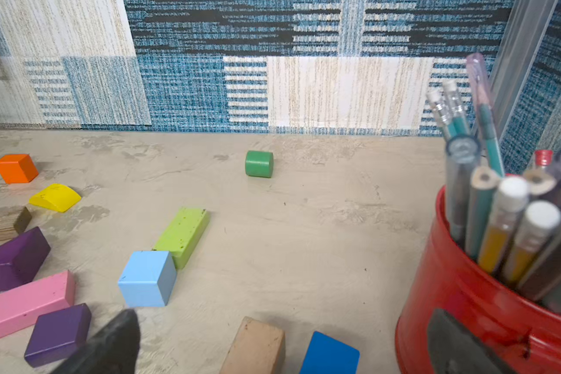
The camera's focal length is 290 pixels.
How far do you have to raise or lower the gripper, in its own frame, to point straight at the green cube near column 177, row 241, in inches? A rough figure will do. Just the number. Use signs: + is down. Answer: 4
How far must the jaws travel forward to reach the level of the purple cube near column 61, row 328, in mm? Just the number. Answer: 73
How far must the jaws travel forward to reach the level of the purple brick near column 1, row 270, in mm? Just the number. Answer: 111
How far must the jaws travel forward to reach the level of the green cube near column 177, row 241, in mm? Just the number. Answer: 149
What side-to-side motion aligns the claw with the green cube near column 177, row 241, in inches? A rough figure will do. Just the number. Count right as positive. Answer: -4
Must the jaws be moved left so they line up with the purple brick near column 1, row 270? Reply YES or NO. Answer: YES.
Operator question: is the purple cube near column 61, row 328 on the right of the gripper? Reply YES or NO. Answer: NO.
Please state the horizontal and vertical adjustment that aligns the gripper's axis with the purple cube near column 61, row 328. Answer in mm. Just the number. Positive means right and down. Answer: [-159, 101]
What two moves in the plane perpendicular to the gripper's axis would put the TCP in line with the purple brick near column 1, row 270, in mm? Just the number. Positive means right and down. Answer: [-231, 89]
